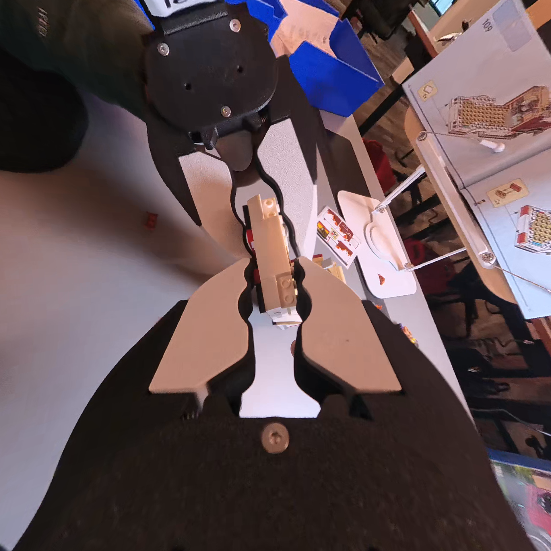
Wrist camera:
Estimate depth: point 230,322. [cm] About 8.4 cm
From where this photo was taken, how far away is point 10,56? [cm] About 21.0 cm
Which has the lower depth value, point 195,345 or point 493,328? Point 195,345
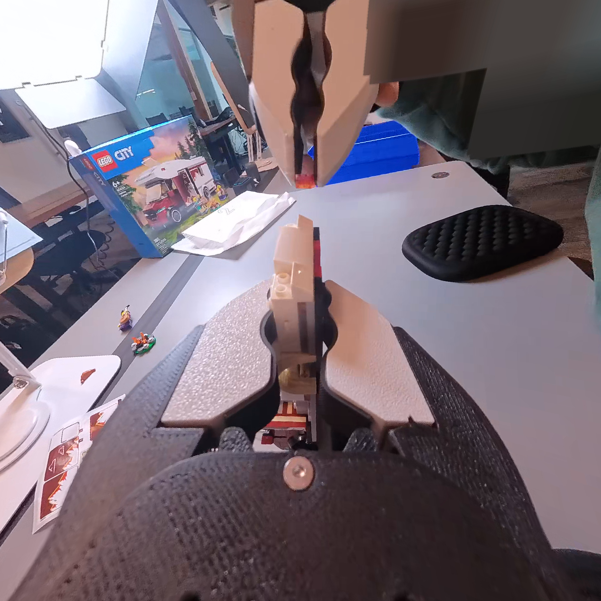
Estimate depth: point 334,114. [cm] About 11.8 cm
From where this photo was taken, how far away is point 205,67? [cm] About 489.1 cm
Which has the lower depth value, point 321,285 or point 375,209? Point 321,285
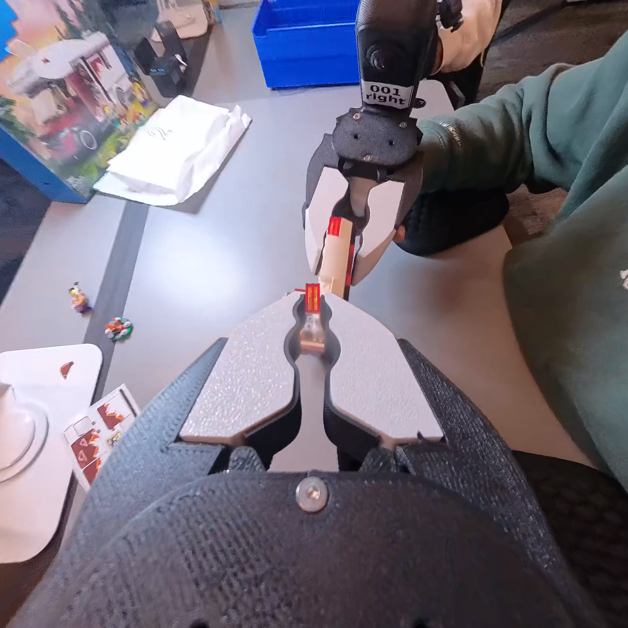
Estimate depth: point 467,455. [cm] About 6.0 cm
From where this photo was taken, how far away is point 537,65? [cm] About 179.4 cm
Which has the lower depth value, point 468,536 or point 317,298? Point 468,536
